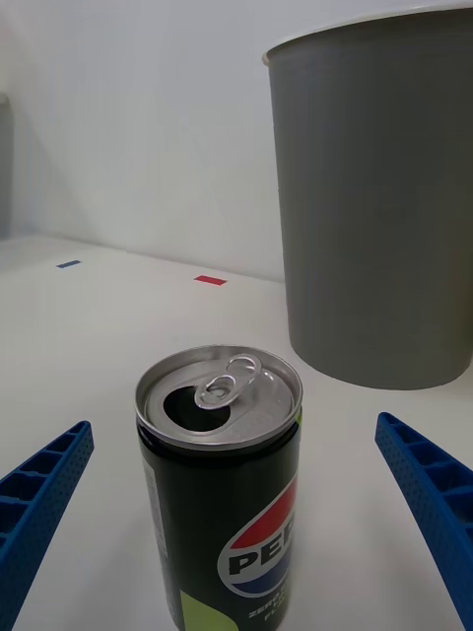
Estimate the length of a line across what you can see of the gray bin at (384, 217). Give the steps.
Real span ≈ 22.6 cm
Opposite edges: (369, 20), (369, 386)
Span in the image = 386 − 20 = 366 px
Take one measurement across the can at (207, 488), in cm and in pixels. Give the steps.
Real span ≈ 4.6 cm
Opposite edges: (147, 488), (296, 488)
Span in the image = 296 − 147 = 149 px
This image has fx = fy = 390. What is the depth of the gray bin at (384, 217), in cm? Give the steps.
Distance = focal length × real span / span in the image = 390 × 22.6 / 366 = 24.1 cm
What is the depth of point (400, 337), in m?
0.269
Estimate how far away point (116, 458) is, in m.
0.233
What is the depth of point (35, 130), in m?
0.704
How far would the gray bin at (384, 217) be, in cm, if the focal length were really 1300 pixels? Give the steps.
Distance = focal length × real span / span in the image = 1300 × 22.6 / 366 = 80.3 cm
